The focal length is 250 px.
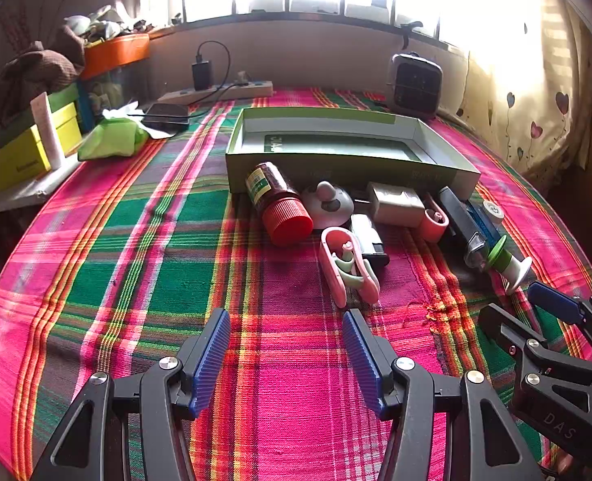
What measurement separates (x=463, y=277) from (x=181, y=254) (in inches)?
7.70

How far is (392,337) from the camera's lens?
0.391 feet

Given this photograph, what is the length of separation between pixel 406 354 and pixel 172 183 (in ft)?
0.770

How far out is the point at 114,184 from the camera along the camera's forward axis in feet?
0.722

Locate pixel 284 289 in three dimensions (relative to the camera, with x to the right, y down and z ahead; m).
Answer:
(-0.006, 0.027, 0.139)

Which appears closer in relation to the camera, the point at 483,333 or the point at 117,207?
the point at 483,333

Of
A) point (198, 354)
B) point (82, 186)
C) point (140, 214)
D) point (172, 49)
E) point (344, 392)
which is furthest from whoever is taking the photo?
point (172, 49)

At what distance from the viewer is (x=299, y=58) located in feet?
1.731

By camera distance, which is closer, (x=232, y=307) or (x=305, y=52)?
(x=232, y=307)

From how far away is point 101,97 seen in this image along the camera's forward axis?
15.93 inches

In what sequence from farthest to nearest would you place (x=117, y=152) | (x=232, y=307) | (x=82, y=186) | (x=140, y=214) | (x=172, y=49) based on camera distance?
(x=172, y=49), (x=117, y=152), (x=82, y=186), (x=140, y=214), (x=232, y=307)

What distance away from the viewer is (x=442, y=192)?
0.183 metres

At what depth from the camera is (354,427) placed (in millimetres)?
86

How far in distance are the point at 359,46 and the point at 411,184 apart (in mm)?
550

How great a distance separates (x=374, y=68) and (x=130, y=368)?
0.750 m

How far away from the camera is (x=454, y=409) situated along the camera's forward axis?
0.181ft

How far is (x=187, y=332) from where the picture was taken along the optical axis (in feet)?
0.382

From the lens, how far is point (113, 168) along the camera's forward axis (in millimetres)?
248

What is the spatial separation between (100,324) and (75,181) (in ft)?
0.830

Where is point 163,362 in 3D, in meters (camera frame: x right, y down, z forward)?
(-0.044, 0.040, 0.068)

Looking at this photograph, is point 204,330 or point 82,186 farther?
point 82,186

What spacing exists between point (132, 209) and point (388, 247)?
0.695 feet

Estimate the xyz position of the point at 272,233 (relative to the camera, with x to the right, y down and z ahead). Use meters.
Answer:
(-0.014, -0.004, 0.148)
